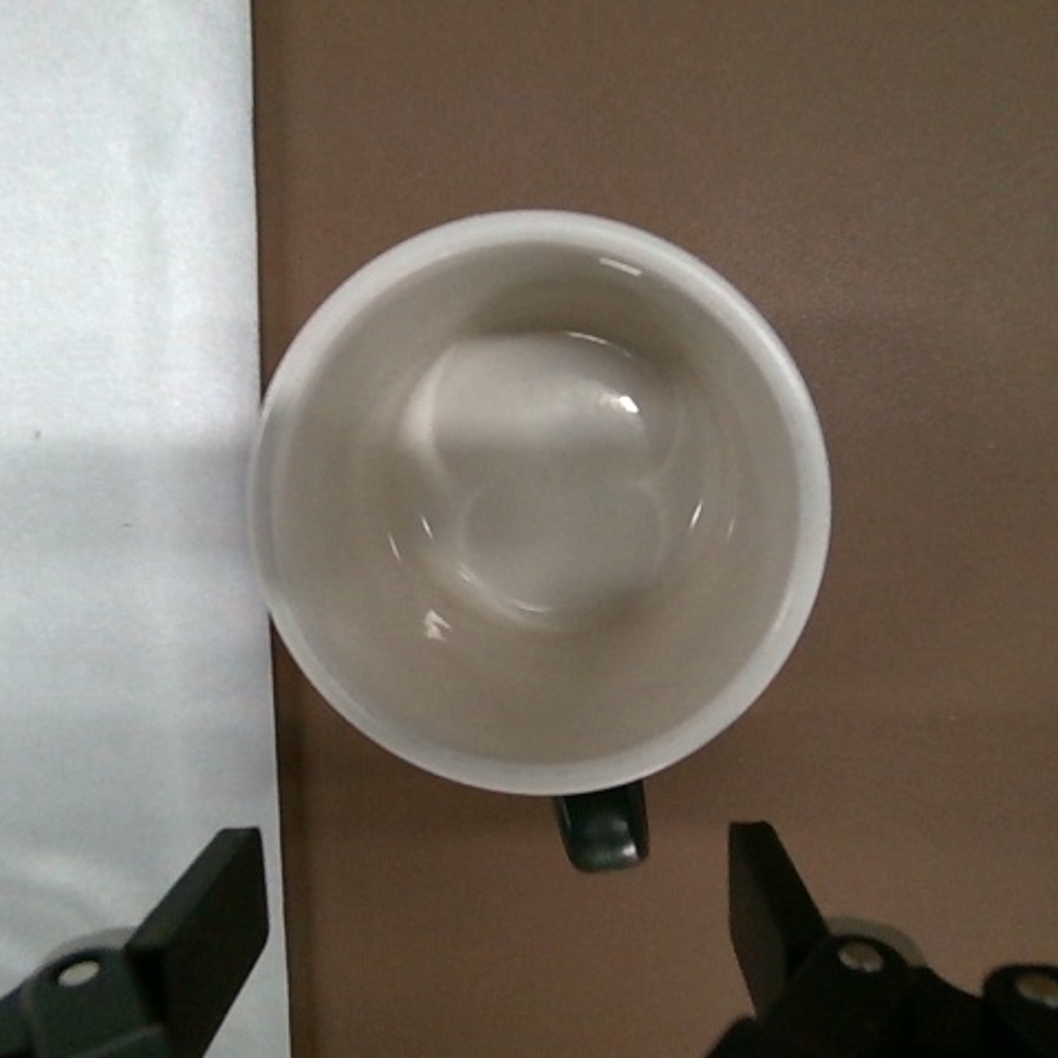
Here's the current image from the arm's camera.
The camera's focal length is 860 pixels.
the mug est. width - 10.0 centimeters.
